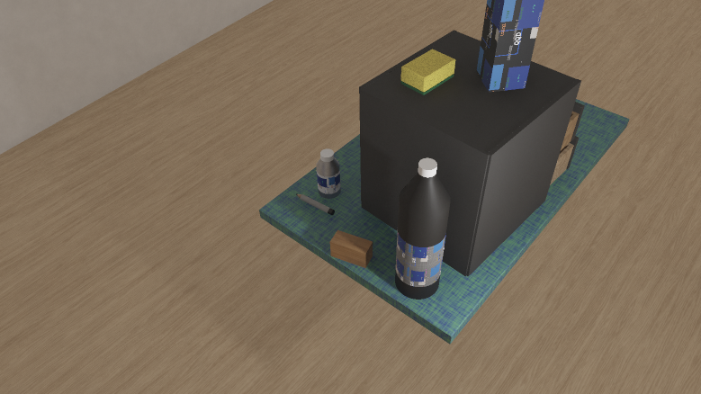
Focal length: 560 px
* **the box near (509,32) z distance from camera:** 3 feet
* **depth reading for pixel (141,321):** 7 feet
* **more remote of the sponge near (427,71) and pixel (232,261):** Pixel (232,261)
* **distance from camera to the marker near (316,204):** 4 feet
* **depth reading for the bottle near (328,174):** 4 feet
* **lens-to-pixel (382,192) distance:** 4 feet
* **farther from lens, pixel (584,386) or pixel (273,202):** Pixel (584,386)
